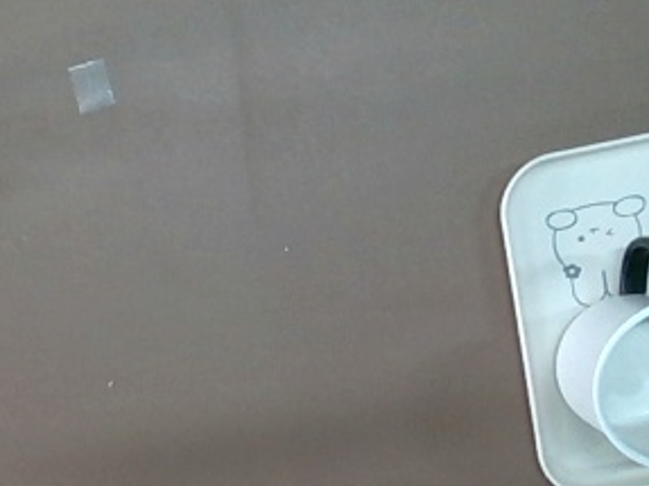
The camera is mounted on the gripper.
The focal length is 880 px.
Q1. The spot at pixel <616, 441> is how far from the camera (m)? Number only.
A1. 0.52

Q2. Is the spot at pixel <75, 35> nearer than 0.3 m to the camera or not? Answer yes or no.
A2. no

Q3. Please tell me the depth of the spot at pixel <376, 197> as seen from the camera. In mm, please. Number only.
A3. 579

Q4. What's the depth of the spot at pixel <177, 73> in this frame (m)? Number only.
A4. 0.57

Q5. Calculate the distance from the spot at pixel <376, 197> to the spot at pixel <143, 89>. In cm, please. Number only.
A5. 16

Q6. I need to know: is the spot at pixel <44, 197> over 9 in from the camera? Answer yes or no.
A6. yes

